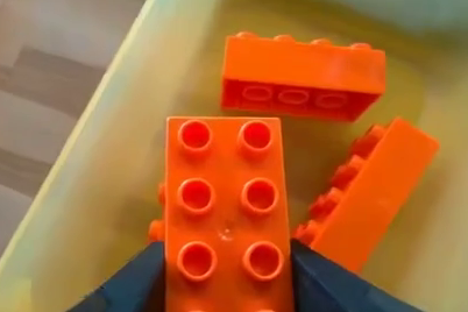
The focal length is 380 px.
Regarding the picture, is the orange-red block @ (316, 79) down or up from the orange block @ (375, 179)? up
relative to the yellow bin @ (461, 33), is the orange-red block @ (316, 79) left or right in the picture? left
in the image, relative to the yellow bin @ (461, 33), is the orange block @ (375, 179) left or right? left
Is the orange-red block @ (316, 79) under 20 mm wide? nope
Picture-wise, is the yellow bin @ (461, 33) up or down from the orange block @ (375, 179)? up
